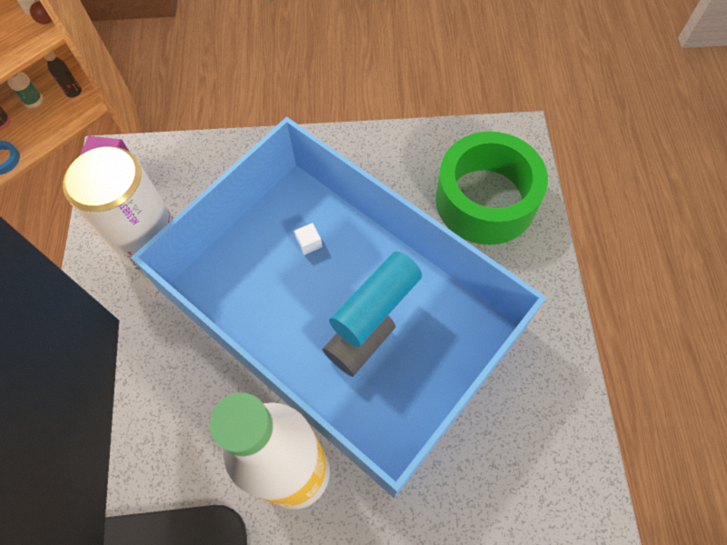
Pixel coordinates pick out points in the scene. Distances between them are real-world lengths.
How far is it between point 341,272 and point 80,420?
10.80 inches

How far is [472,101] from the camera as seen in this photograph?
1.834m

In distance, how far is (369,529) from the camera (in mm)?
494

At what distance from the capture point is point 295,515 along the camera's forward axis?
0.500 metres

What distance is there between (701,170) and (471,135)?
141.6cm

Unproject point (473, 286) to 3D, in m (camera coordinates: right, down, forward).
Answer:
(0.105, 0.013, 0.567)

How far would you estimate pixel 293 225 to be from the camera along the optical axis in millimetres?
613

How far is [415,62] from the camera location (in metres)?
1.906

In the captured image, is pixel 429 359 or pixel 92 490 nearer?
pixel 92 490

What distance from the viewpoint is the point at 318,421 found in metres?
0.458

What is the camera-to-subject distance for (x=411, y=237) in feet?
1.907

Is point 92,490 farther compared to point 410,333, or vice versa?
point 410,333

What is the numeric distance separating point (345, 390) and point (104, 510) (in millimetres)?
216

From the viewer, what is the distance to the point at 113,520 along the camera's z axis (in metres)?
0.492

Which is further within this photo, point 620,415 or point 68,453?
point 620,415

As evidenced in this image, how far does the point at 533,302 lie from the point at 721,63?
182.0cm

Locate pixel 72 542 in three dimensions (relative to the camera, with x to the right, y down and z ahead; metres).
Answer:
(-0.180, 0.168, 0.368)

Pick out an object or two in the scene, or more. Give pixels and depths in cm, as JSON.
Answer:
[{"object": "cylinder", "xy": [375, 299], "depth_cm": 50.0}, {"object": "bottle", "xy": [270, 450], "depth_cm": 33.1}, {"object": "cube", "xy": [308, 239], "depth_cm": 58.3}]
